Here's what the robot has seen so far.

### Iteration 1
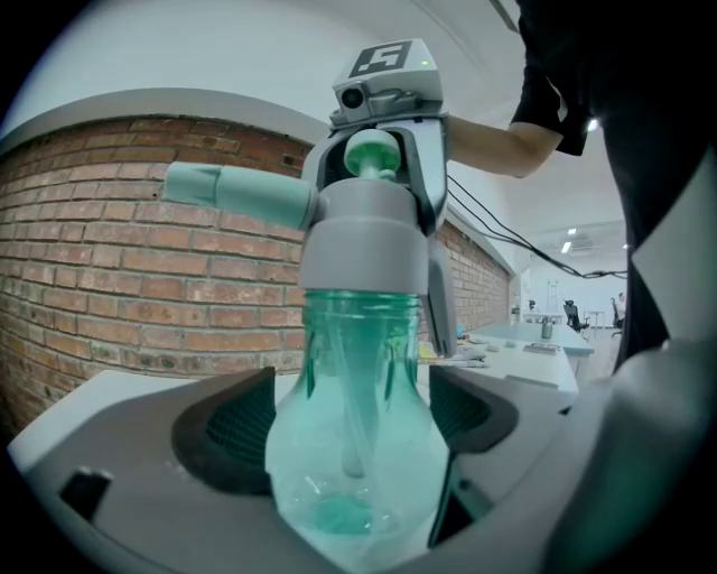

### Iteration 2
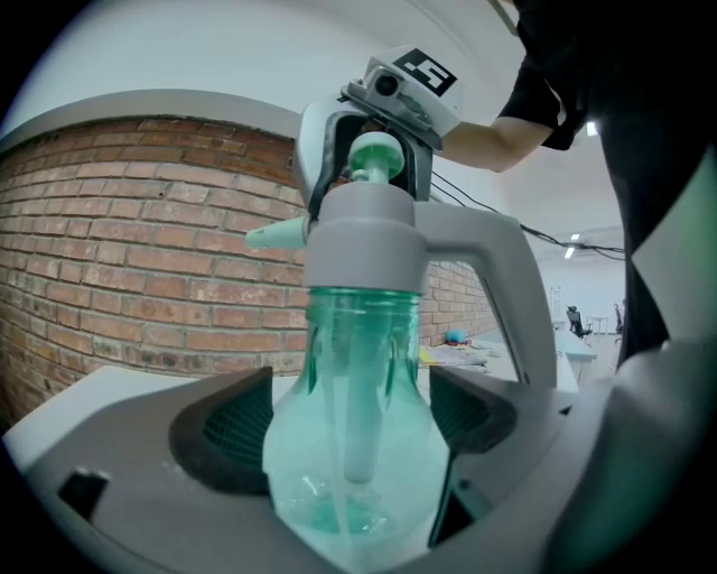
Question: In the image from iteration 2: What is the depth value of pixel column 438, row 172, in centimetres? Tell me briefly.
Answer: 64.6cm, roughly.

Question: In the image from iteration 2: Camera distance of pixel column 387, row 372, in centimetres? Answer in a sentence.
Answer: That's 5.9cm.

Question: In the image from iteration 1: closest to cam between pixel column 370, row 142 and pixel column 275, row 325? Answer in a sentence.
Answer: It looks like pixel column 370, row 142 is nearer.

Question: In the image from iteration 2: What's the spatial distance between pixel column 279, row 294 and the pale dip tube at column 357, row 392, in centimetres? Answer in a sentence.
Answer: I'd say 40.2cm.

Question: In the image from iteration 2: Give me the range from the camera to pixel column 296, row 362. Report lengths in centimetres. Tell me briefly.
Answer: 42.7cm from the camera.

